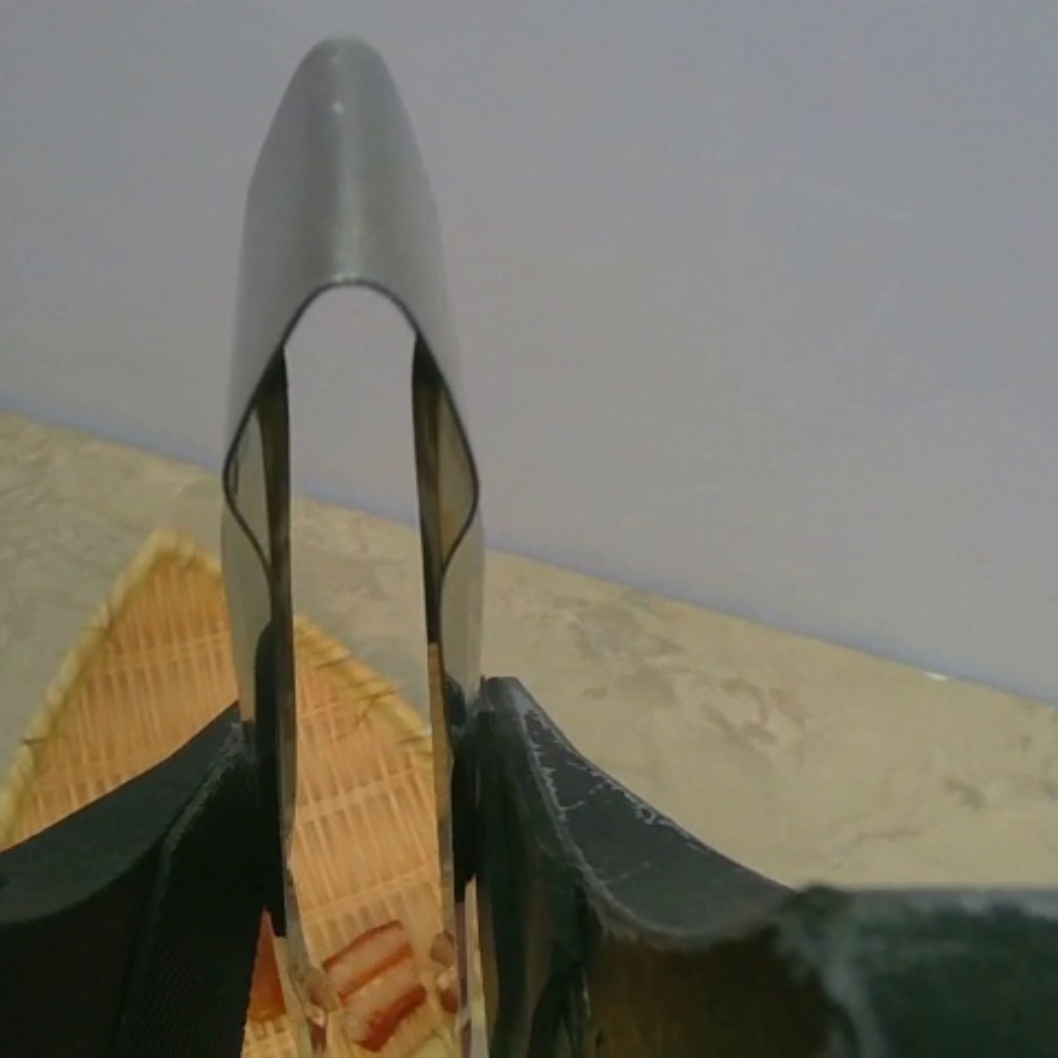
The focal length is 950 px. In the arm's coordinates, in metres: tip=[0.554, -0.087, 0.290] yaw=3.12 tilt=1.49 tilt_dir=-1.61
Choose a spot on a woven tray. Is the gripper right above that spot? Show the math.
Woven tray: at (142, 684)
Going straight down, the gripper lands at: (246, 1017)
Offset right in the image ≈ -0.060 m
Offset up in the image ≈ 0.116 m
Image right, in the arm's axes = (cos(yaw), sin(yaw)) = (cos(3.12), sin(3.12)) = (-1.000, 0.022)
Image up, in the arm's axes = (-sin(yaw), cos(yaw)) = (-0.022, -1.000)
Move = offset right × image right + offset up × image up = -0.060 × (-1.000, 0.022) + 0.116 × (-0.022, -1.000) = (0.057, -0.117) m
Goal = tip + move = (0.554, -0.087) + (0.057, -0.117) = (0.611, -0.204) m
Length of the move = √(0.057² + (-0.117)²) = 0.130 m
Lined up (within 0.02 m)? 0.130 ≥ 0.02, so no
